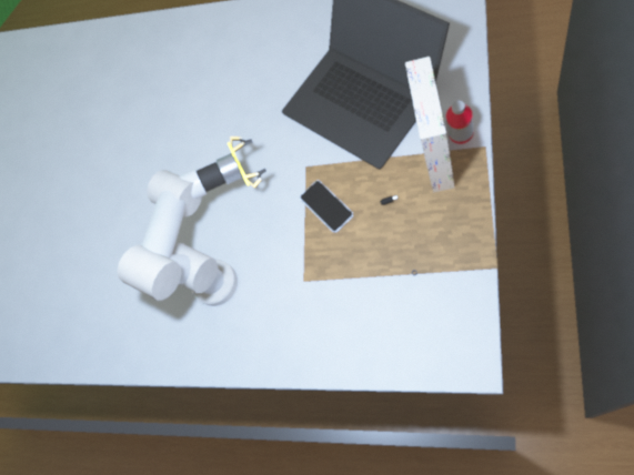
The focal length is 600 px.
Depth comparison between point (363, 145) and point (448, 162): which is farther?
Point (363, 145) is the farther one.
Which one is less deep in the scene, the laptop @ (368, 72) or the bottle @ (460, 122)?
The closer one is the bottle.
Estimate the distance from the camera to the phone @ (326, 206). In cm, please. A rough figure will do.
Roughly 157 centimeters.
Point (183, 385) — depth? In cm, please. A rough figure will do.
Maybe 152 centimeters.
Find the distance between the phone @ (326, 206) and the box @ (430, 123). In cm, please. A rough figure will do.
Roughly 41 centimeters.
Between the box @ (430, 123) and point (499, 158), which is at greater depth?
Point (499, 158) is deeper.
